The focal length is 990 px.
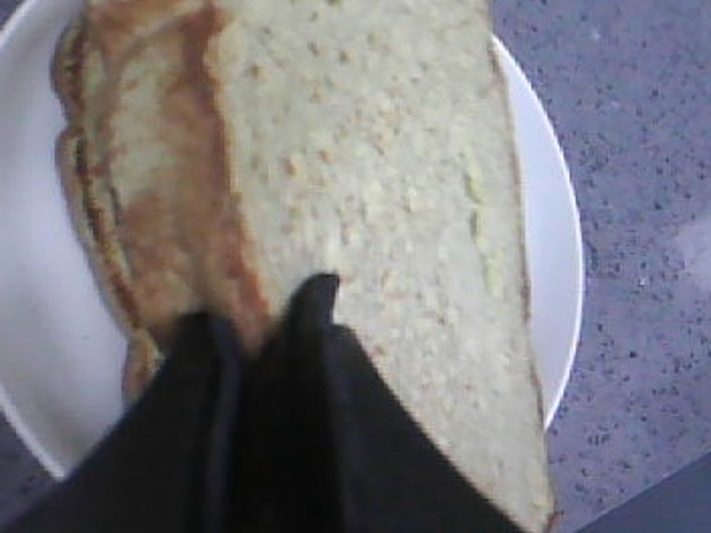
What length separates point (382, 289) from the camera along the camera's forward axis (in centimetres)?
14.1

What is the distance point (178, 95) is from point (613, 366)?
24.4 cm

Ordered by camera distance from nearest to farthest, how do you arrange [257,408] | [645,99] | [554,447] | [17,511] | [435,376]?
[257,408] → [435,376] → [17,511] → [554,447] → [645,99]

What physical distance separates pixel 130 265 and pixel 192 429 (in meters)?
0.038

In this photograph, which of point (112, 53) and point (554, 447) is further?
point (554, 447)

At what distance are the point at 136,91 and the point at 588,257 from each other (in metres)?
0.239

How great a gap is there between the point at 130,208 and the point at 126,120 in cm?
1.1

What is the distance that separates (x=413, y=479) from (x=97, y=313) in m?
0.185

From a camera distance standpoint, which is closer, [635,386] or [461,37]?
[461,37]

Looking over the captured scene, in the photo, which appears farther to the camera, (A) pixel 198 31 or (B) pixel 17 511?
(B) pixel 17 511

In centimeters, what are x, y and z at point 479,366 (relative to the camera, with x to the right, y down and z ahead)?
(2.0, 1.6, 16.3)

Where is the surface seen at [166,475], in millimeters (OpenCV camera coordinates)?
(-16, 17, 84)

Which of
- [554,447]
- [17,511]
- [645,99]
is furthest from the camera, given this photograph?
[645,99]

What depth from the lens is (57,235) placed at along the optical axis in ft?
0.841

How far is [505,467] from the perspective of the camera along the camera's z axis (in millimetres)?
167

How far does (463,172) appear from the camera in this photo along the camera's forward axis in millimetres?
162

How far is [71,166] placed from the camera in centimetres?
24.8

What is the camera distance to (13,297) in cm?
24.7

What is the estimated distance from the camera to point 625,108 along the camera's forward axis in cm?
35.4

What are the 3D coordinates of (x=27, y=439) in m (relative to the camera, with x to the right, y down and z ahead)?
(-0.076, 0.040, 0.230)

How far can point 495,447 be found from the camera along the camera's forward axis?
16.6 cm

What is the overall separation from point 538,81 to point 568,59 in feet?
0.054

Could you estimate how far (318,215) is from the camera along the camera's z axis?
13.0cm
